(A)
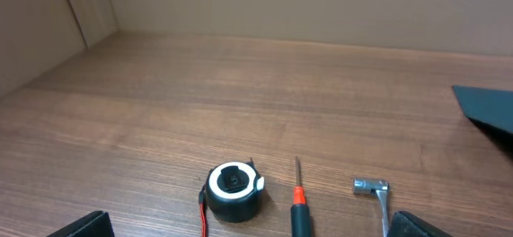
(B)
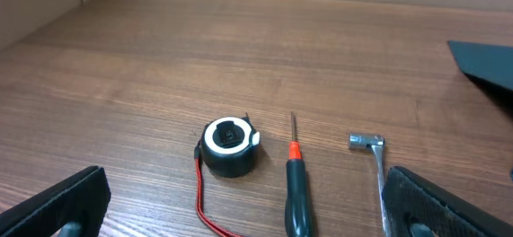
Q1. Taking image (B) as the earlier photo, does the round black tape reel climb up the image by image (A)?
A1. no

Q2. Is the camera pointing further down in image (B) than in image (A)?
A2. yes

